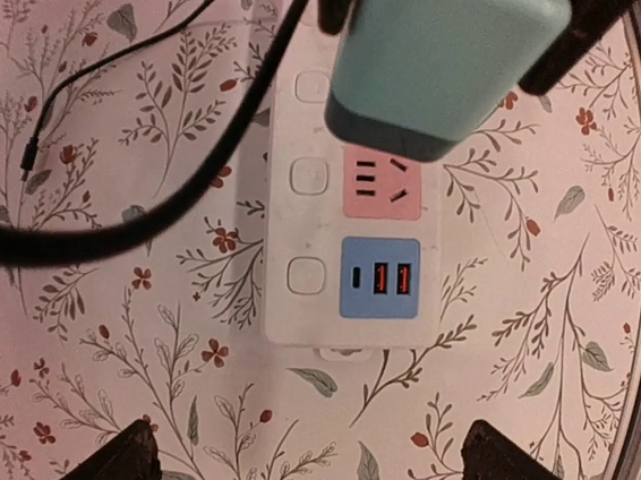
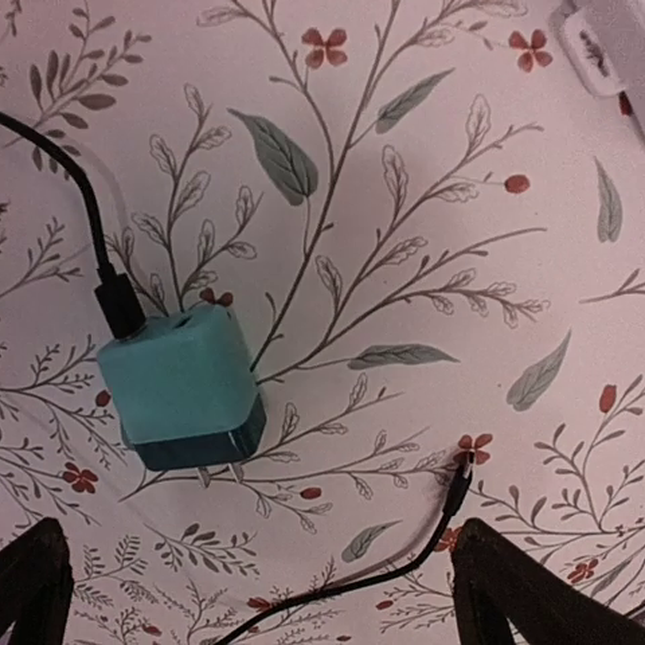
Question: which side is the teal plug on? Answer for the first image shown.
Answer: right

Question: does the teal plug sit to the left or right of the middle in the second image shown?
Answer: left

